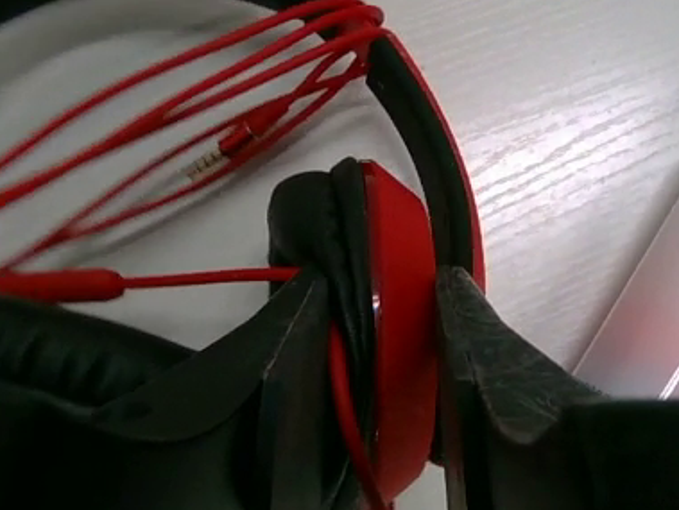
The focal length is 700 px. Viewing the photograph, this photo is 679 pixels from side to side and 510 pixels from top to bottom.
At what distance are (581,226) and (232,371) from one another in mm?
155

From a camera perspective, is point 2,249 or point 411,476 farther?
point 2,249

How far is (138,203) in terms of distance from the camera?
22.8 centimetres

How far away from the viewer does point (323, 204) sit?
146mm

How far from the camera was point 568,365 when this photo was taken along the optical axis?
21.1 cm

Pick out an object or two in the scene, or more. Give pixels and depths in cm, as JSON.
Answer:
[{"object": "headphones", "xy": [407, 111], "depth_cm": 20.2}]

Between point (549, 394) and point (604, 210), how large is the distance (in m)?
0.153

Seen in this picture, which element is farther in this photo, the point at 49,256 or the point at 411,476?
the point at 49,256

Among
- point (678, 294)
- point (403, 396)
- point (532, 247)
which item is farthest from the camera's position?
point (532, 247)

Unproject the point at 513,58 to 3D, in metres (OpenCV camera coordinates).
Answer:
(0.058, -0.065, 0.224)

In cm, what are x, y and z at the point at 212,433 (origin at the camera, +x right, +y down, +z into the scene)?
(-1.1, 1.5, 6.3)

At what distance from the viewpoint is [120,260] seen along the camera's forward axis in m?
0.226

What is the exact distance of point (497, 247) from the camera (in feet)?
0.711

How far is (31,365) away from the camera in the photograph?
14.9 cm

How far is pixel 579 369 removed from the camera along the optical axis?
187mm

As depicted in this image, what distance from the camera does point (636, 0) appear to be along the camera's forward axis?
223 mm

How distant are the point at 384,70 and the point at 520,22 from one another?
0.189 ft

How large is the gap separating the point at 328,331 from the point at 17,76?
0.165 meters
